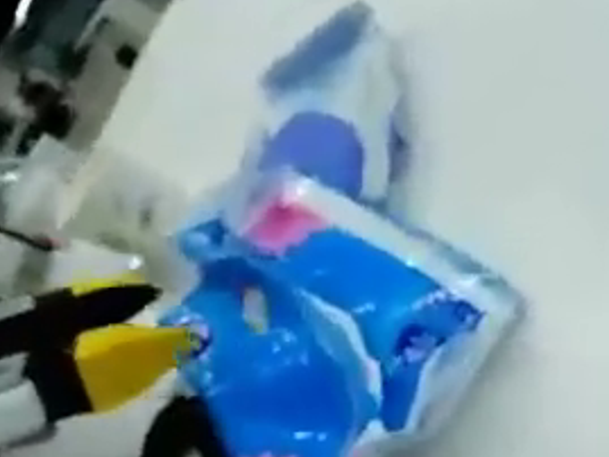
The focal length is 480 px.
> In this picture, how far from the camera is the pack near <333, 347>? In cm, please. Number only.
14.1
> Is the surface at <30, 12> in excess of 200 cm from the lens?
Yes.
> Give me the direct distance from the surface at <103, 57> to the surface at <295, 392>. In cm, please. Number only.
463.4
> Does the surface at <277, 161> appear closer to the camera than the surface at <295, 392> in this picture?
No.
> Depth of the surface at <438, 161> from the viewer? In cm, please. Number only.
19.6
